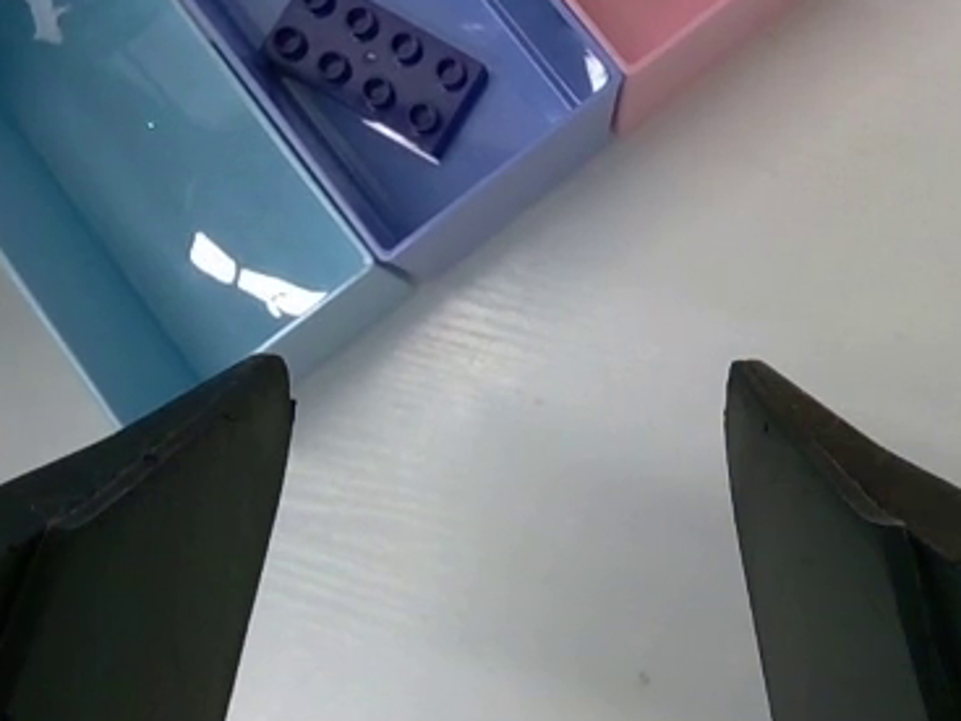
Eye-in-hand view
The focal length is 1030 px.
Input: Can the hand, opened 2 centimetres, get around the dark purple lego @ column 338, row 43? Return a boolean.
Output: false
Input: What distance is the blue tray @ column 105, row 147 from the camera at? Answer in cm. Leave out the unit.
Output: 32.3
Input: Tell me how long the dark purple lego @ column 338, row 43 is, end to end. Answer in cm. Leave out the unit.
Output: 6.5
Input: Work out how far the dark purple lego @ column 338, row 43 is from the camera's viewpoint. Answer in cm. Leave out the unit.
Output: 31.4
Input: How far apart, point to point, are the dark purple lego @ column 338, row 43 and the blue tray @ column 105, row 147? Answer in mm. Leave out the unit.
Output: 82
